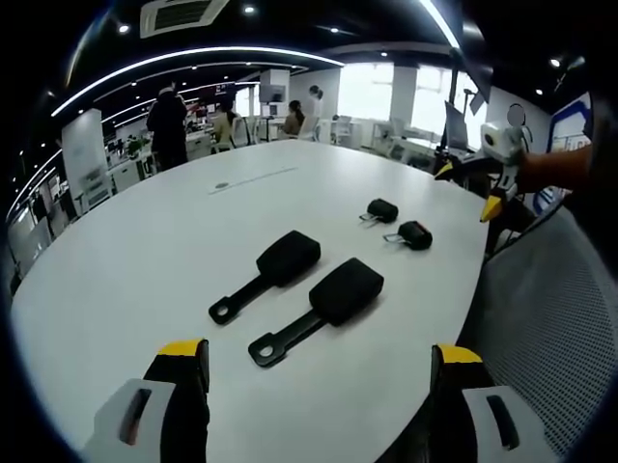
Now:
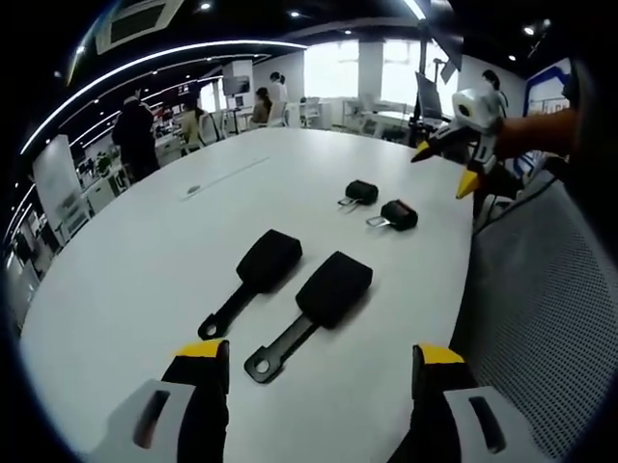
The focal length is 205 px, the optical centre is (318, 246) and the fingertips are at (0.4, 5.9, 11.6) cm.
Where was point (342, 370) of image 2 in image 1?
[343, 366]
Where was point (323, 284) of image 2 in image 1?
[336, 284]
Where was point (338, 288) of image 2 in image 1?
[350, 289]
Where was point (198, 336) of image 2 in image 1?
[209, 314]
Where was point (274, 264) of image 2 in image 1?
[292, 262]
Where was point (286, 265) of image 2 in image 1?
[304, 264]
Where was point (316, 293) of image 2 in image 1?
[328, 292]
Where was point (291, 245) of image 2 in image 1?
[311, 246]
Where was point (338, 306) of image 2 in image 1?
[347, 306]
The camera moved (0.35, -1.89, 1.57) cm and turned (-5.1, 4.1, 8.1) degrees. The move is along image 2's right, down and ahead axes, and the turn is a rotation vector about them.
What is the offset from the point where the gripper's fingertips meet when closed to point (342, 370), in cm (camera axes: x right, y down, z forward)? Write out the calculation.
Same point in image 1: (343, 366)
Lens distortion: too large to triangulate
Depth by eye ≈ 15.9 cm
Right of the camera ≈ 2.1 cm
Down from the camera ≈ 11.2 cm
From the fingertips = (right, down, depth) - fingertips = (2.1, 11.2, 15.9) - (0.4, 5.9, 11.6) = (1.7, 5.3, 4.3) cm
Would closing now pinch that exact spot? no
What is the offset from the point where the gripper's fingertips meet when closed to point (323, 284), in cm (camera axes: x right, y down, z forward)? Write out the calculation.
Same point in image 1: (336, 284)
Lens distortion: small
Corrected for the turn = (336, 284) rotated by (5.1, -4.1, -8.1) degrees = (325, 263)
Shift in y = 263 - 284 = -21 px
Pixels from centre = 263 - 246 = 17 px
Depth = (focal length × move down - pixels from centre × move ahead) / shift = (205 × (-1.89) - 17 × 1.57) / (-21) = (-387.45 - 26.69) / (-21) = -414.14 / (-21) = 19.7 cm
Right of the camera = (x - centre x) × depth / focal length = (323 - 318) × 19.7 / 205 = 0.5 cm
Down from the camera = (y - centre y) × depth / focal length = (284 - 246) × 19.7 / 205 = 3.7 cm
From the fingertips = (right, down, depth) - fingertips = (0.5, 3.7, 19.7) - (0.4, 5.9, 11.6) = (0.1, -2.2, 8.1) cm
Would closing now pinch that exact spot? no
